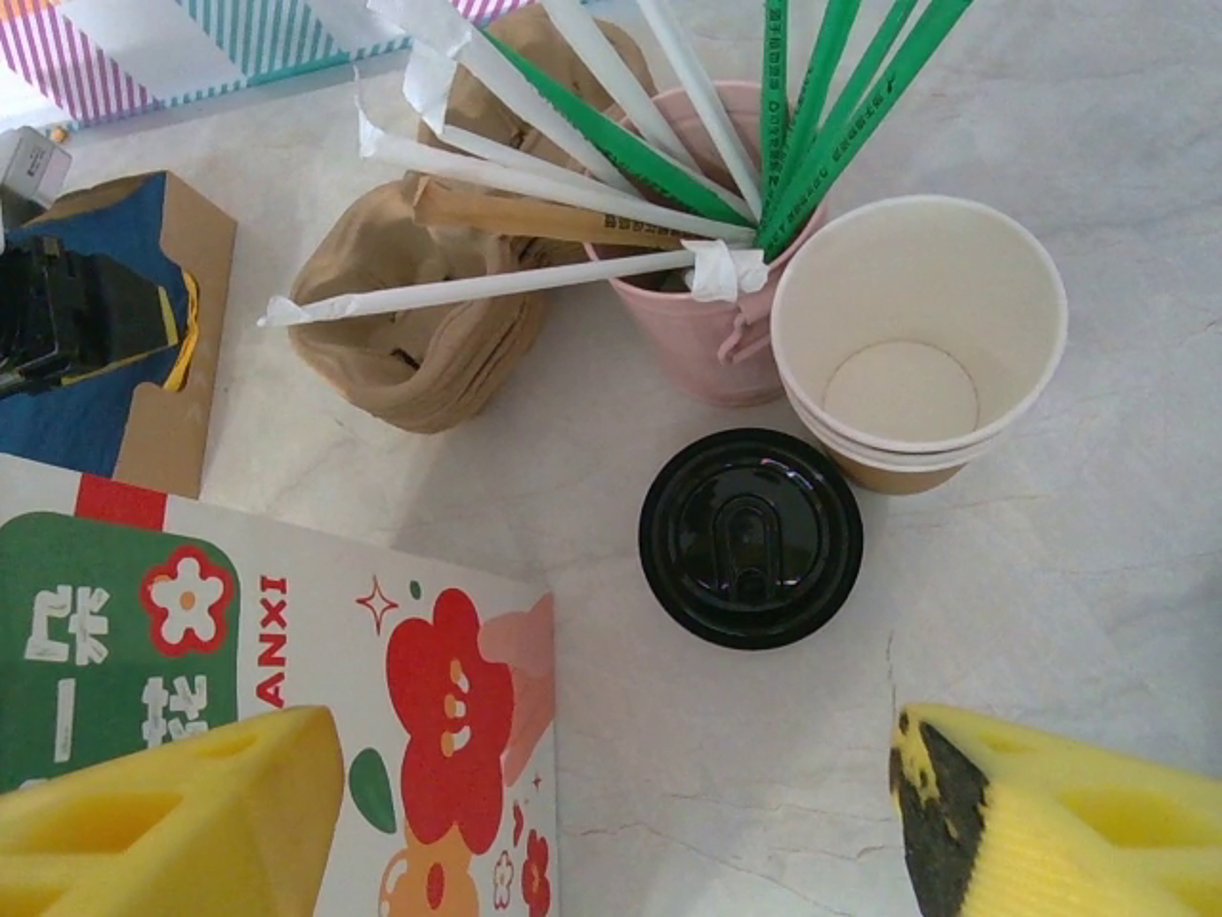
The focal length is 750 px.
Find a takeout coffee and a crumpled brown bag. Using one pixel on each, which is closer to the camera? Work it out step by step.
Takeout coffee: pixel (749, 537), depth ≈ 32.2 cm
Crumpled brown bag: pixel (411, 325), depth ≈ 39.1 cm
Compare the depths: 32.2 < 39.1
Closer: takeout coffee
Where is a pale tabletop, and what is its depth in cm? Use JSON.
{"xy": [1070, 575], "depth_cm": 30.7}
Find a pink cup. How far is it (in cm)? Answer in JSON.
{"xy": [688, 365], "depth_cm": 33.0}
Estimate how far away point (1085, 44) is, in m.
0.37
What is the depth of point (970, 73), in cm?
38.4
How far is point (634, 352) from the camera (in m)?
0.40
